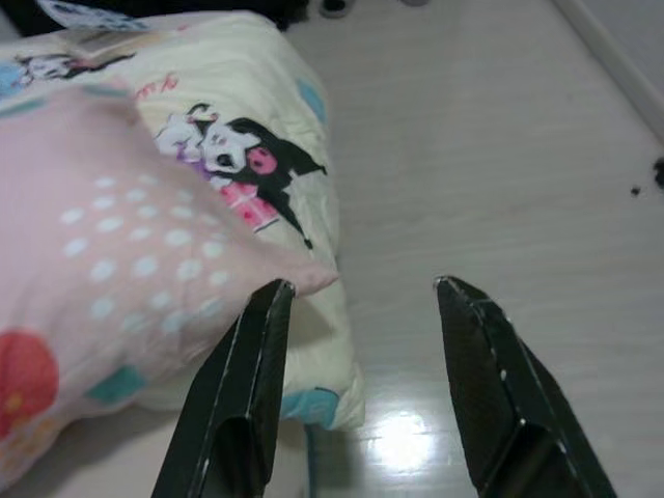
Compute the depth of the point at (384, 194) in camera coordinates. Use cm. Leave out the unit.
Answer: 95.5
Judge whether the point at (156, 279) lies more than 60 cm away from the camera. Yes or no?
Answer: no
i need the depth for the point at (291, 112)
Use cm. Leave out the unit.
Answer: 60.1
